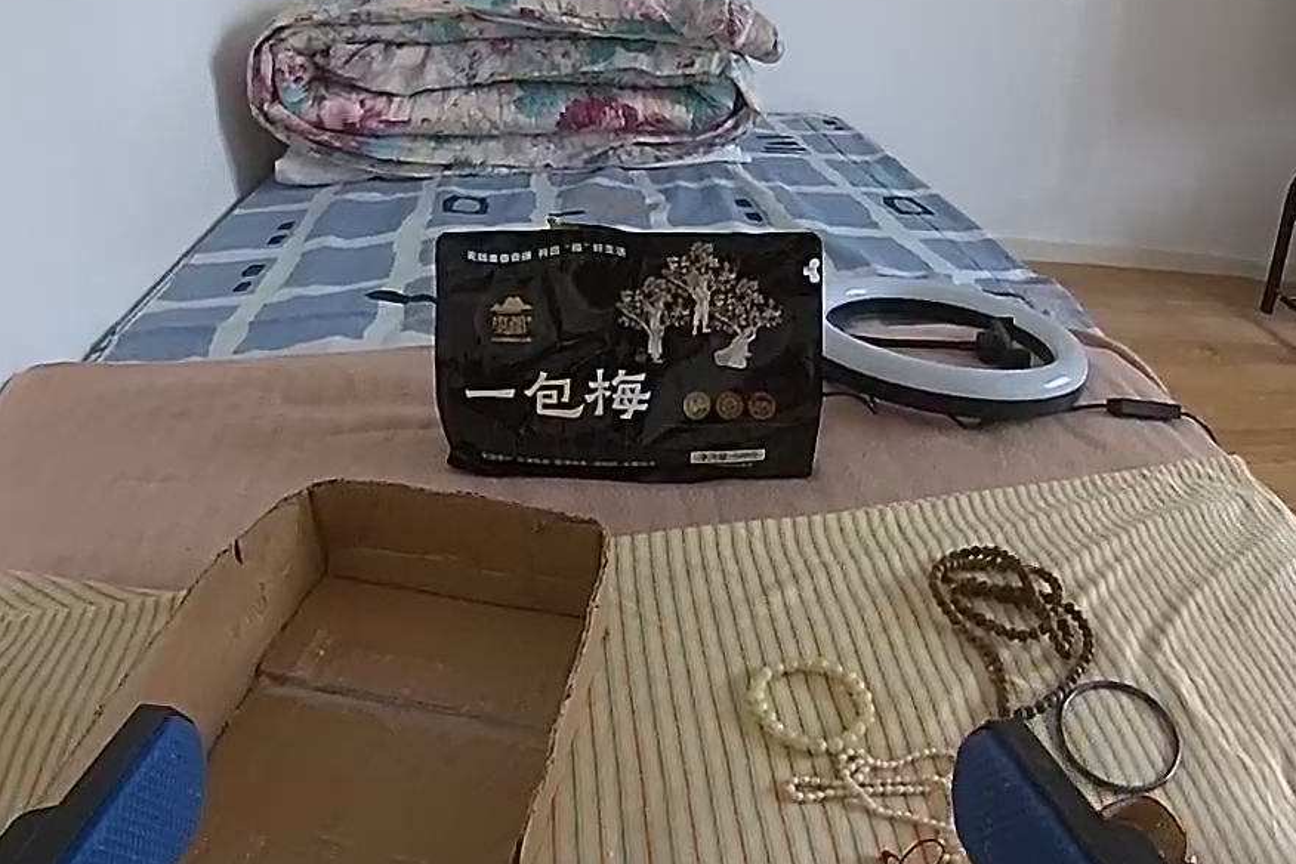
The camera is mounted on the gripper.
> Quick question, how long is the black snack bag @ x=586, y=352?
23.3 centimetres
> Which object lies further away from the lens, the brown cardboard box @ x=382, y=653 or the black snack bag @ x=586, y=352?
The black snack bag
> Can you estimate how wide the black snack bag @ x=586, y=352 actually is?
15.0 centimetres
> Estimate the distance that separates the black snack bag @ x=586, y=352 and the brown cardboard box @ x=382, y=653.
22.2 centimetres
